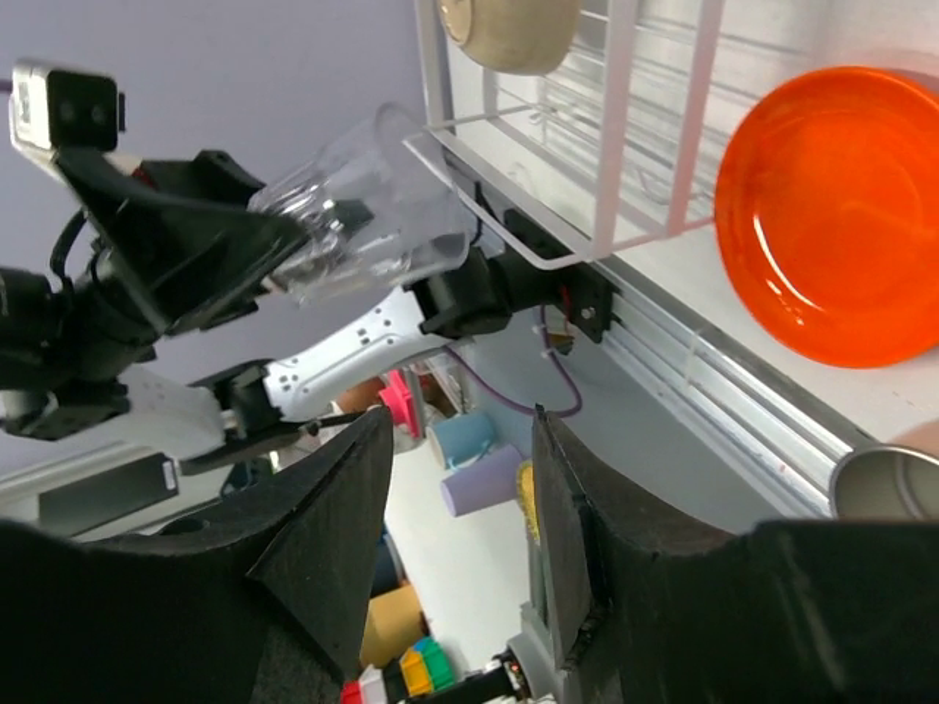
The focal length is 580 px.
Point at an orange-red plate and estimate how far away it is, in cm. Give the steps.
Position in the image: (826, 204)
Opposite edges: (826, 69), (826, 363)
Span in the image = 363 - 69 = 294 px
Real span: about 14.9 cm
Depth = focal length * real span / span in the image = 580 * 14.9 / 294 = 29.4 cm
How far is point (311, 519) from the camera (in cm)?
8.2
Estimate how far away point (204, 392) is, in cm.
55.3
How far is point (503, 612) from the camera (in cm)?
146.5
